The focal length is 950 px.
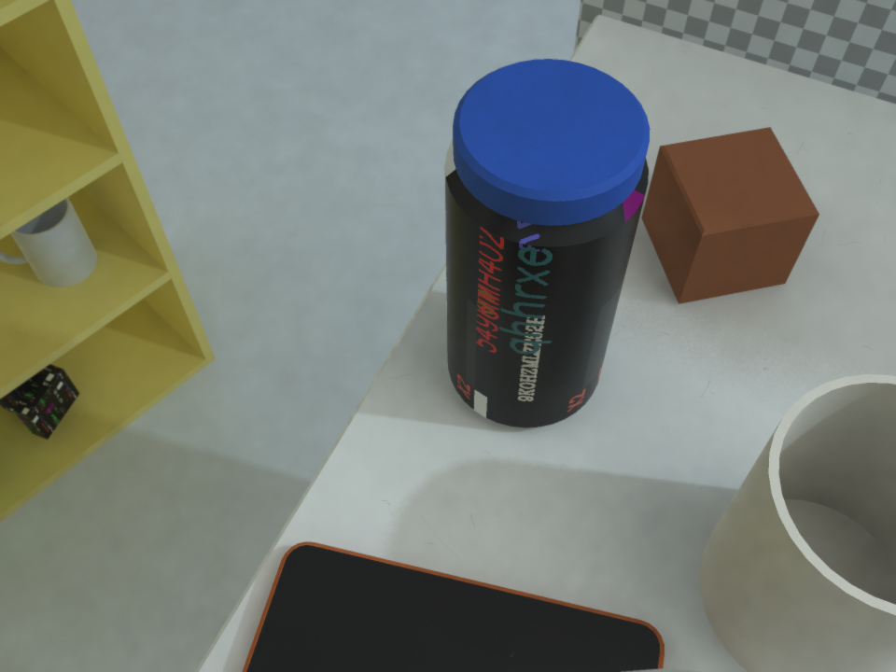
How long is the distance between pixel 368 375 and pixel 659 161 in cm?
104.1

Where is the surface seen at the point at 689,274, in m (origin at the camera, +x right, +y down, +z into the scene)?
(0.104, -0.026, 0.411)

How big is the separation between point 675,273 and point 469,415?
114 millimetres

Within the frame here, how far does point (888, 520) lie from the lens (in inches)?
13.91

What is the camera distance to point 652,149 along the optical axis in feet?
1.58

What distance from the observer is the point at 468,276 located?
32.3 centimetres

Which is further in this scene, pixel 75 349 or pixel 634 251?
pixel 75 349

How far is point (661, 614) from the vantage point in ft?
1.16

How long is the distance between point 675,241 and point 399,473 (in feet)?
0.52

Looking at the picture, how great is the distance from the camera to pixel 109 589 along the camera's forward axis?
4.116ft

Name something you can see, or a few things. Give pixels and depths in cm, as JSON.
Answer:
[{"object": "jar", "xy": [539, 234], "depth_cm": 29.0}]

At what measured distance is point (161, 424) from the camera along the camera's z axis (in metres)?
1.39

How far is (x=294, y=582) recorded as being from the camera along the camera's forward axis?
0.35m

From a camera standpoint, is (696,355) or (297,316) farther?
(297,316)

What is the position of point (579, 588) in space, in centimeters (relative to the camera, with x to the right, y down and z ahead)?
(5.0, 9.6, 36.0)

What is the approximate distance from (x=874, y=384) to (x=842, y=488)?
7.5 cm

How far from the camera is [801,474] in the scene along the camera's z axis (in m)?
0.36
